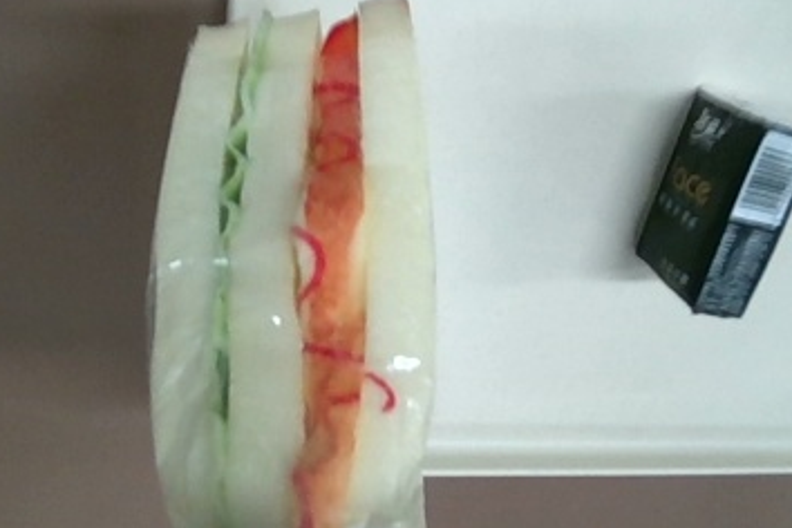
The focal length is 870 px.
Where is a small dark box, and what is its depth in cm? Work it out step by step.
Pixel: (728, 206)
Endpoints: (681, 299), (756, 117)
Span in pixels = sqrt((756 - 681)**2 + (299 - 117)**2) = 197 px
Actual span ~ 7.0 cm
Distance = focal length * actual span / span in pixels = 870 * 7.0 / 197 = 30.9 cm
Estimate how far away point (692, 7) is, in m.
0.328
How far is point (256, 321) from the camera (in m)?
0.129
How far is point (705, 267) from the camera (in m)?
0.307
